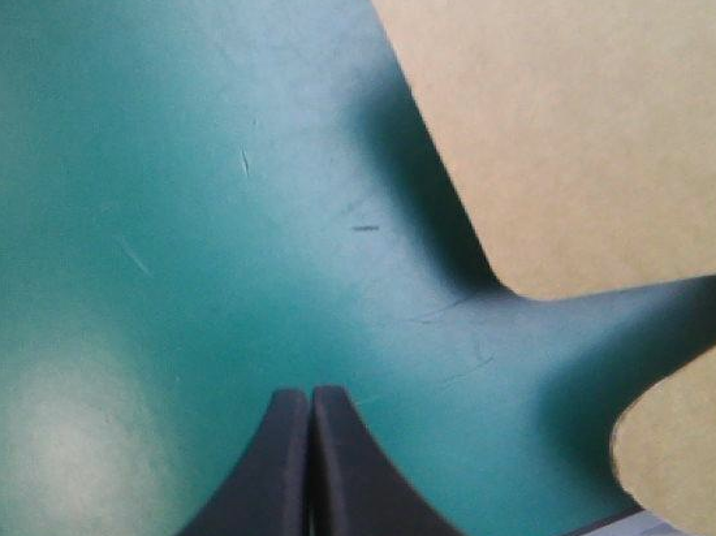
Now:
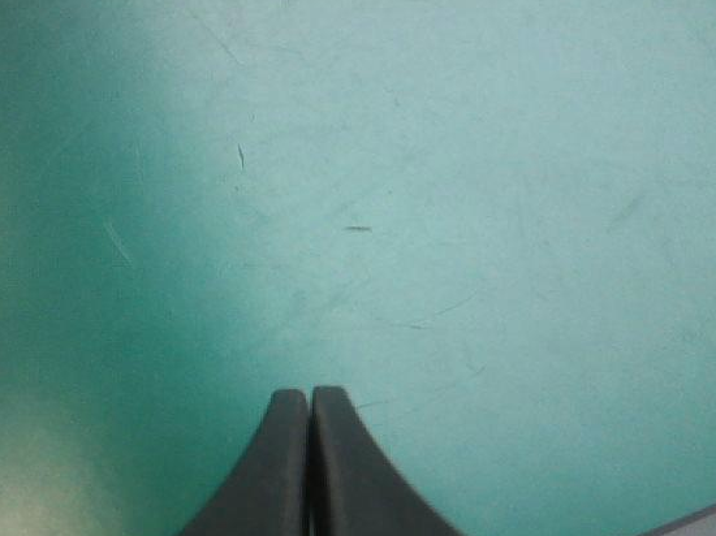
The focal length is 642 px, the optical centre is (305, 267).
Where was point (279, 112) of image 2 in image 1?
[279, 113]
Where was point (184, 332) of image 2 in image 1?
[202, 338]
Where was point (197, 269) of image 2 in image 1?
[210, 277]
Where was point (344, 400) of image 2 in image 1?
on the gripper
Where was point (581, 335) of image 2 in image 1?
[585, 319]
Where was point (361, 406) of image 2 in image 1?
[375, 400]
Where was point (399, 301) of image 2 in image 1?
[407, 296]
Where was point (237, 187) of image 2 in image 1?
[243, 193]
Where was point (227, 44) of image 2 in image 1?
[222, 45]
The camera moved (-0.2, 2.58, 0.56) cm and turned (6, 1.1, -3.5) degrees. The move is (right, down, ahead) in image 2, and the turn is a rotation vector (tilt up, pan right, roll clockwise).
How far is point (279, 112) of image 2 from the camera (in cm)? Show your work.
Same point in image 1: (279, 113)
Lens distortion: small
Corrected for the turn = (279, 113) rotated by (-6, -1.1, 3.5) degrees = (275, 181)
Shift in y = 181 - 112 = 69 px
Pixels from centre = 181 - 267 = -86 px
Depth = (focal length · move down - pixels from centre · move ahead) / shift = (642 · 2.58 - (-86) · 0.56) / 69 = (1656.36 - (-48.16)) / 69 = 1704.52 / 69 = 24.7 cm
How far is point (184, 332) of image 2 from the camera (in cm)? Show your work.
Same point in image 1: (202, 338)
Lens distortion: small
Corrected for the turn = (202, 338) rotated by (-6, -1.1, 3.5) degrees = (181, 400)
Shift in y = 400 - 332 = 68 px
Pixels from centre = 400 - 267 = 133 px
Depth = (focal length · move down - pixels from centre · move ahead) / shift = (642 · 2.58 - 133 · 0.56) / 68 = (1656.36 - 74.48) / 68 = 1581.88 / 68 = 23.3 cm
